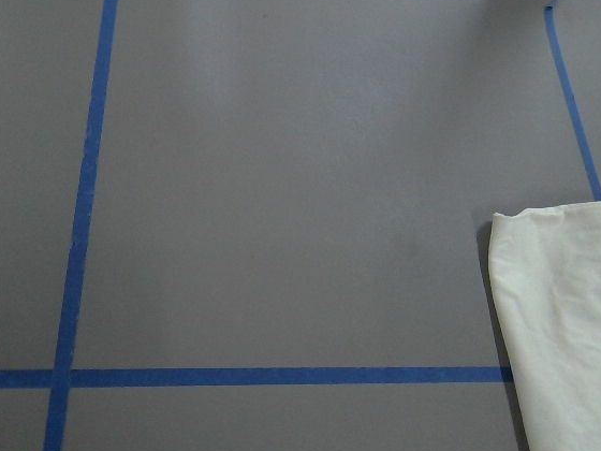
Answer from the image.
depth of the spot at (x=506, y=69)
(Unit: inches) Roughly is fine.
18
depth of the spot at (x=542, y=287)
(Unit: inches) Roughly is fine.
14
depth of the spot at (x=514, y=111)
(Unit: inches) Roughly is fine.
17
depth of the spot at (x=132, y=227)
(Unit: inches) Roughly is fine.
12
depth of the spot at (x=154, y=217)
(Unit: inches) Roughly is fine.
13
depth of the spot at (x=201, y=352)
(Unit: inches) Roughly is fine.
12
